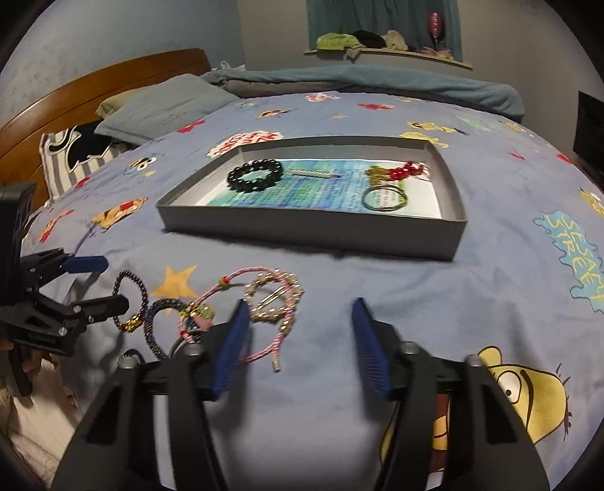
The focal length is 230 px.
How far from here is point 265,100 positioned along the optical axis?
0.88m

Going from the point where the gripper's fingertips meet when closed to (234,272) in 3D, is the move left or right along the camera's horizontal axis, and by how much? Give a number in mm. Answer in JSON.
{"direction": "left", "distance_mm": 51}

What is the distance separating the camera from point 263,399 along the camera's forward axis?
4.06 inches

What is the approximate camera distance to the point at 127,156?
0.58 meters

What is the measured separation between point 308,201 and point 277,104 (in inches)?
29.44

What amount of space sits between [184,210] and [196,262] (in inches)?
2.18

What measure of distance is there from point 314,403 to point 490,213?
0.23 m

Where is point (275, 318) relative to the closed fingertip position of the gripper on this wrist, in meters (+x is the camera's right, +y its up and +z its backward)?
(-0.015, -0.006, -0.005)

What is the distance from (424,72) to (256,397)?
1334 mm

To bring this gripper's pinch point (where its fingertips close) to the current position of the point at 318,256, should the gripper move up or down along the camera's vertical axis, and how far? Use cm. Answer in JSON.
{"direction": "up", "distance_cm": 3.0}

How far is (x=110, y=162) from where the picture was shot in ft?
1.97

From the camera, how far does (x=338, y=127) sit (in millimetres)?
455

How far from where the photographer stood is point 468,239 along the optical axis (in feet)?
0.51

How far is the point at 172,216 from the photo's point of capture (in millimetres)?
217

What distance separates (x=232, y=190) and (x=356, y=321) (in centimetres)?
23.8

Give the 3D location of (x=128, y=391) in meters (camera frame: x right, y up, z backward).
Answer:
(-0.054, -0.045, -0.047)

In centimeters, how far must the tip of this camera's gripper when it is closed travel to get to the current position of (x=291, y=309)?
0.8

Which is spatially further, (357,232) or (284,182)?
(284,182)

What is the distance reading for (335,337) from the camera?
0.387 feet

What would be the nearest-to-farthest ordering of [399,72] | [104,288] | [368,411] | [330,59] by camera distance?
[368,411] < [104,288] < [399,72] < [330,59]

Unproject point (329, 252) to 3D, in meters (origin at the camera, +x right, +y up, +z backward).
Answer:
(0.022, -0.004, -0.169)

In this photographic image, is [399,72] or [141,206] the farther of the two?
[399,72]

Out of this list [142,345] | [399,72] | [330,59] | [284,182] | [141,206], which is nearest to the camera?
[142,345]

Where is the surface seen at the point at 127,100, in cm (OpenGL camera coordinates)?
(-82.5, 70.8, -71.3)

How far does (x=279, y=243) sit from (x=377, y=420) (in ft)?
0.47

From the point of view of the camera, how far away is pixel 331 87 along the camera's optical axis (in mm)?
947

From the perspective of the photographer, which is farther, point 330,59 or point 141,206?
point 330,59
